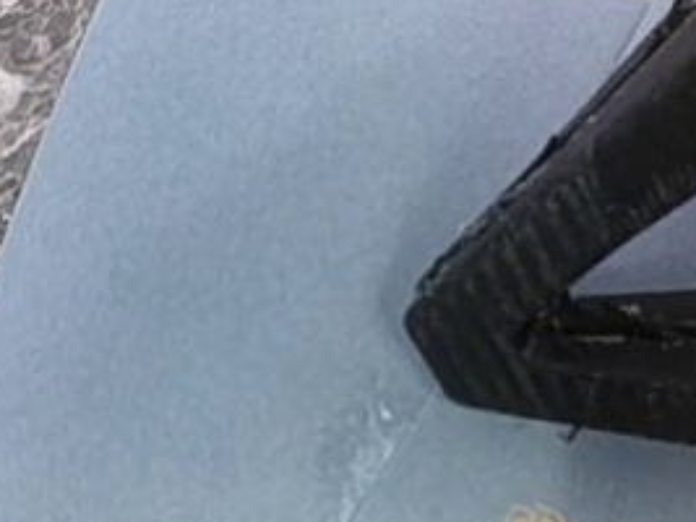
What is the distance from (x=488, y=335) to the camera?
0.10 metres

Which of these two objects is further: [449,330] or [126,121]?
[126,121]

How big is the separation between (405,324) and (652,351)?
31 millimetres

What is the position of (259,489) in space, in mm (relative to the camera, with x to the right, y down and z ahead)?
(-11, 28, 109)

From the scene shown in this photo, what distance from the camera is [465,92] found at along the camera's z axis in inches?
5.32

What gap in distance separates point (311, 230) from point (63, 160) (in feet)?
0.13

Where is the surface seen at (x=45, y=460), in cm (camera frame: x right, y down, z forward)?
(-3.9, 2.5, 10.8)

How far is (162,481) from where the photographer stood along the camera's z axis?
0.355ft

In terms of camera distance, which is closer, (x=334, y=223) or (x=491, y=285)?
(x=491, y=285)

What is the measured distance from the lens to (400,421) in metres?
0.11

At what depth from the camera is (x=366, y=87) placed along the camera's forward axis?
13.5cm

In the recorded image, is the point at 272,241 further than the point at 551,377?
Yes

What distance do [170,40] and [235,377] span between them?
0.06 metres

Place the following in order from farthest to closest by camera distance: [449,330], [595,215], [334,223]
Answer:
1. [334,223]
2. [449,330]
3. [595,215]

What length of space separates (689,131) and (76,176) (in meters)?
0.09

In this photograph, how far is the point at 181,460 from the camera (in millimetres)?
109

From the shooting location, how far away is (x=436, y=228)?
12.5 cm

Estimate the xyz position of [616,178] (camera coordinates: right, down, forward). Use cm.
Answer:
(2.5, -0.8, 8.0)

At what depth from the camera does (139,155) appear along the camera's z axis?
0.419 ft

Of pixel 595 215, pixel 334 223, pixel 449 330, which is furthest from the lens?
pixel 334 223

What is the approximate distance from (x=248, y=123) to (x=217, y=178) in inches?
0.41

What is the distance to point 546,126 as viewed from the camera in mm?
133

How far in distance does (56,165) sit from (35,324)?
2.5cm
